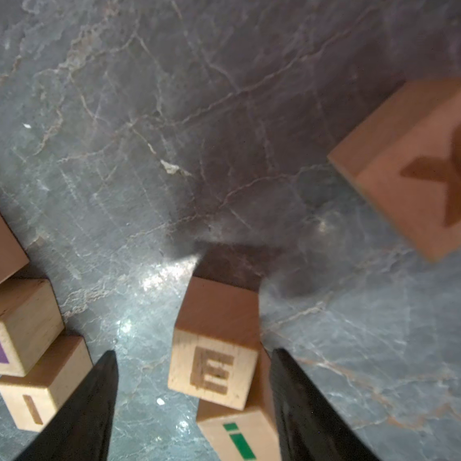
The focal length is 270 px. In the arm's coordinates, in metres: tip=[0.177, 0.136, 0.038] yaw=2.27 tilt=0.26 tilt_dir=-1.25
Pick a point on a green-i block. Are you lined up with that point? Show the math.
Green-i block: at (237, 437)
Going straight down, the gripper lands at: (196, 360)
Gap right in the image ≈ 0.017 m
Gap up in the image ≈ -0.034 m
Image right, in the arm's axes = (cos(yaw), sin(yaw)) = (cos(2.27), sin(2.27)) = (-0.644, 0.765)
Image up, in the arm's axes = (-sin(yaw), cos(yaw)) = (-0.765, -0.644)
Move = gap right * image right + gap up * image up = 0.017 * (-0.644, 0.765) + (-0.034) * (-0.765, -0.644) = (0.015, 0.035) m
Target = tip + move = (0.177, 0.136) + (0.015, 0.035) = (0.192, 0.171) m
Length of the move = sqrt(0.015^2 + 0.035^2) = 0.038 m
Lined up (within 0.02 m)? 0.038 >= 0.02, so no
